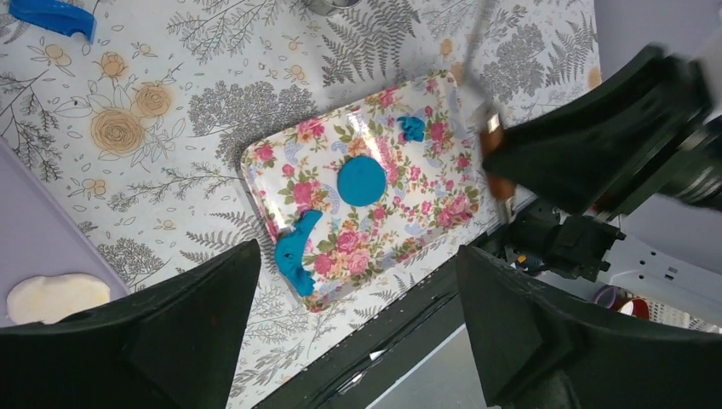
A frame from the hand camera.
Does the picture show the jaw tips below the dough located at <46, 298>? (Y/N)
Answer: N.
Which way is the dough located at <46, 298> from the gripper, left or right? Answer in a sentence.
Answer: For the dough located at <46, 298>, it's left.
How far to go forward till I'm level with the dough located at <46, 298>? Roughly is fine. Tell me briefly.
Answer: Around 0.06 m forward.
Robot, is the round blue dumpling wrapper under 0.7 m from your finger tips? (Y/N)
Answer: Y
